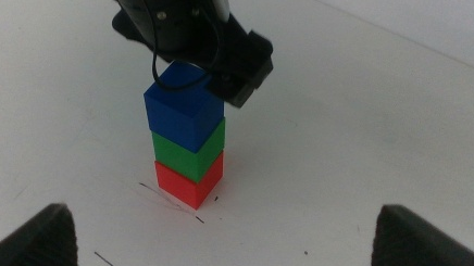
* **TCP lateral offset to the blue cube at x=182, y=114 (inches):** 0.9 left
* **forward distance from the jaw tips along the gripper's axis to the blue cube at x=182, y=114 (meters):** 0.263
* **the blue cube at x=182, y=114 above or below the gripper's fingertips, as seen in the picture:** above
